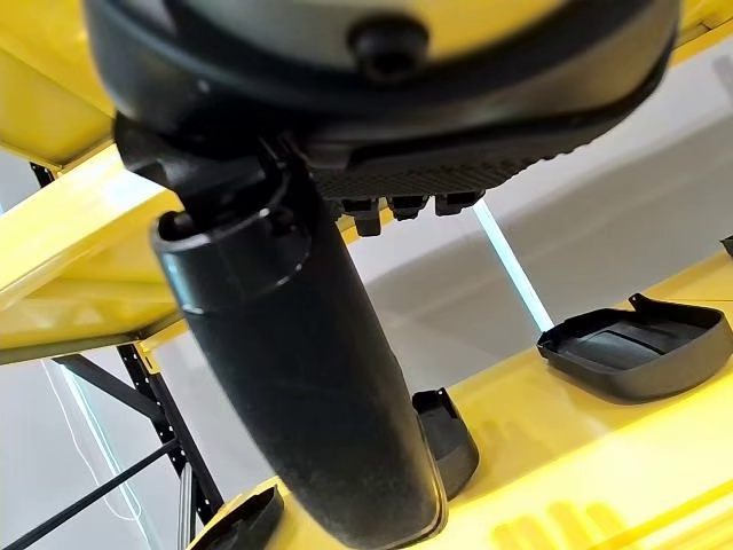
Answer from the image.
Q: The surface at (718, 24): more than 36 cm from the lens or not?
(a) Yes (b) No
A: (a)
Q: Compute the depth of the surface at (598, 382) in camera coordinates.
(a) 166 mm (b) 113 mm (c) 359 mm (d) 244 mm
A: (c)
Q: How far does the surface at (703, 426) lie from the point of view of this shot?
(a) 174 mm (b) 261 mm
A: (b)
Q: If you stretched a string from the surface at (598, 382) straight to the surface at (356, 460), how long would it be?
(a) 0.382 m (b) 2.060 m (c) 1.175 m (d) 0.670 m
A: (a)
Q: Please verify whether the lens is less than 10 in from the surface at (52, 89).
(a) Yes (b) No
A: (b)
